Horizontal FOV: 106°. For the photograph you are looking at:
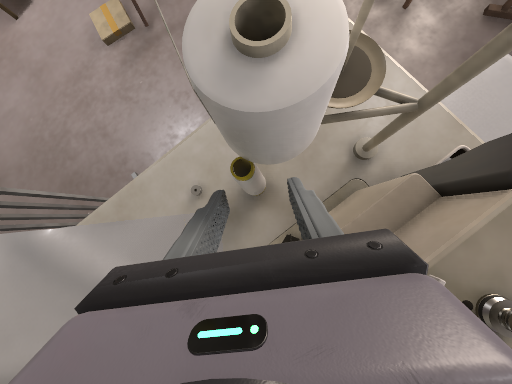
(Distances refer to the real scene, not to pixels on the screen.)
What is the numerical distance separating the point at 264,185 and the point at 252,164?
0.361 ft

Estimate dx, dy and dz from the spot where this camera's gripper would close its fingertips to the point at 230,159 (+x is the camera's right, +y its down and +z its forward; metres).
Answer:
(-0.054, -0.070, 0.210)

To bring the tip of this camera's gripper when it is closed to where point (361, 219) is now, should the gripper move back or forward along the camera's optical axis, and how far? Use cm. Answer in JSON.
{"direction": "forward", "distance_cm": 2.5}

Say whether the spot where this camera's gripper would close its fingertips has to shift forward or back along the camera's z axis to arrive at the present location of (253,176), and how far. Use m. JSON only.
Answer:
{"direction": "forward", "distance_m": 0.066}

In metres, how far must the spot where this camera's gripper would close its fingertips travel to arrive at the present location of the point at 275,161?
0.038

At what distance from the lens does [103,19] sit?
137.4 centimetres

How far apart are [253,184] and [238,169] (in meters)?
0.032

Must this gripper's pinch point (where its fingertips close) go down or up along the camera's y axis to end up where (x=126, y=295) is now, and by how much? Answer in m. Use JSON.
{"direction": "down", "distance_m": 0.031}

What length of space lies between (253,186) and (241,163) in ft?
0.131

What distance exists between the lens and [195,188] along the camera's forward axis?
15.26 inches

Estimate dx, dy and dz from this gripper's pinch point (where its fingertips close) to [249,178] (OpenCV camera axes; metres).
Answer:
(-0.010, -0.021, 0.064)

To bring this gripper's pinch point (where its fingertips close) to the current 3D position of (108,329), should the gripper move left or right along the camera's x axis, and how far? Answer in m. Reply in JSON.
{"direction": "left", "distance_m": 0.042}

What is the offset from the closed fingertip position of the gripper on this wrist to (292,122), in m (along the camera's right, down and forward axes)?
(0.022, -0.047, -0.064)

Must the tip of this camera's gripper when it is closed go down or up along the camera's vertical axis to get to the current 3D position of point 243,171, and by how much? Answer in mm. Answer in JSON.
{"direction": "up", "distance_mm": 37}

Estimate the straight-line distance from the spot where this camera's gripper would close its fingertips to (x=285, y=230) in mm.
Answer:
201

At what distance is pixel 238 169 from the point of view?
28.4 centimetres

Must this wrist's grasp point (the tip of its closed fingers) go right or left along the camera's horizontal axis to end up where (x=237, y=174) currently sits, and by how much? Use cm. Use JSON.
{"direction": "left", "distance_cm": 2.9}

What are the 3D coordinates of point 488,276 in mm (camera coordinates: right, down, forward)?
(158, 57, 131)

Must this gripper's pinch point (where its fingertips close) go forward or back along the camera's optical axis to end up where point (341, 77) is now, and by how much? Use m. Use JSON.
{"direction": "forward", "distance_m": 0.035}

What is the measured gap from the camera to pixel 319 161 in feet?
1.228
